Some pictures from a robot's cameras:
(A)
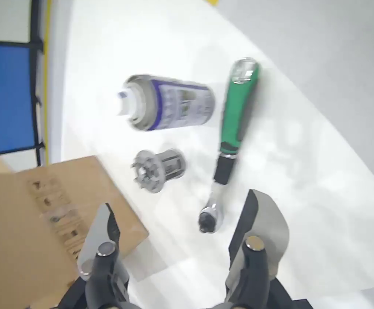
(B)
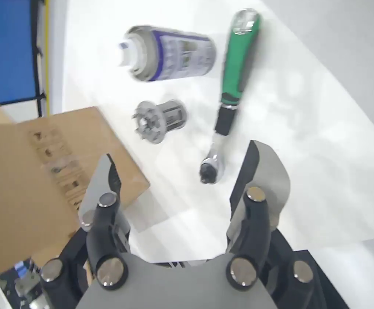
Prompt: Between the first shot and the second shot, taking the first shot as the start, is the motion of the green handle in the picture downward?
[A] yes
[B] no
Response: B

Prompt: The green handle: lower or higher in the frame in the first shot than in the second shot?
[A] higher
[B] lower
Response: B

